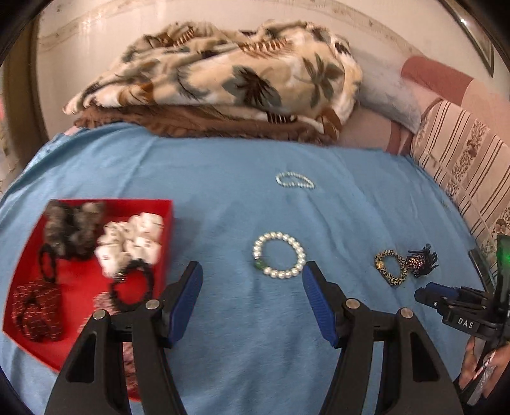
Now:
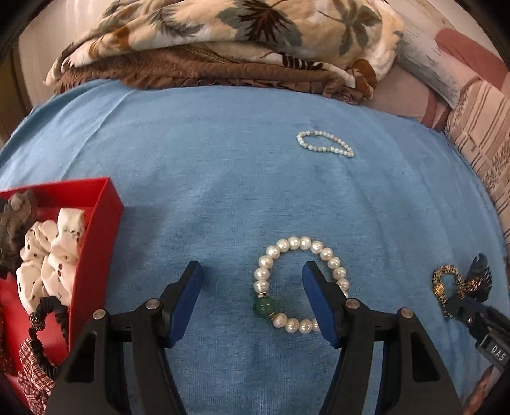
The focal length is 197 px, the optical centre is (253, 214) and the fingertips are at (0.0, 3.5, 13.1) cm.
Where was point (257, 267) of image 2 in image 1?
[254, 245]
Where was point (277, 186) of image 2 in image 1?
[264, 207]
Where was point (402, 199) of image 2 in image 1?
[349, 212]
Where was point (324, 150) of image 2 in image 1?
[293, 185]
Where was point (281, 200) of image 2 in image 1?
[266, 215]
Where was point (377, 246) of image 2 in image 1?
[327, 239]
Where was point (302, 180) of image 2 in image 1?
[279, 204]
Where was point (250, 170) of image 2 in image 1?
[248, 198]
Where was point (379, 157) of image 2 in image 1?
[335, 185]
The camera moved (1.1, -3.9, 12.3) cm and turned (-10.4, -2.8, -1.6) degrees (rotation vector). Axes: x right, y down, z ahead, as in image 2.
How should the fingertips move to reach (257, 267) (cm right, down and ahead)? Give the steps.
Match in image 1: (254, 245)
Lens distortion: small
With the camera's turn undone = (254, 245) rotated by (10.4, 2.8, 1.6) degrees = (263, 209)
Shift in y = 209 − 267 = -58 px
Pixels from centre = 209 − 214 = -5 px
Depth = (focal length × move down − pixels from centre × move ahead) / shift = (197 × (-3.9) − (-5) × 12.3) / (-58) = (-768.3 − (-61.5)) / (-58) = -706.8 / (-58) = 12.2 cm
Right of the camera = (x − centre x) × depth / focal length = (257 − 253) × 12.2 / 197 = 0.2 cm
Down from the camera = (y − centre y) × depth / focal length = (267 − 214) × 12.2 / 197 = 3.3 cm
From the fingertips = (right, down, depth) − fingertips = (0.2, 3.3, 12.2) − (0.0, 3.5, 13.1) = (0.2, -0.2, -0.9) cm
If I closed now, would that point be between the fingertips? yes
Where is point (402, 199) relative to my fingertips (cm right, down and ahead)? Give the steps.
Match in image 1: (349, 212)
Lens distortion: too large to triangulate
Estimated depth ≈ 18.6 cm
Right of the camera ≈ 17.9 cm
Down from the camera ≈ -1.8 cm
From the fingertips = (right, down, depth) − fingertips = (17.9, -1.8, 18.6) − (0.0, 3.5, 13.1) = (17.9, -5.3, 5.5) cm
If I closed now, would that point be between the fingertips? no
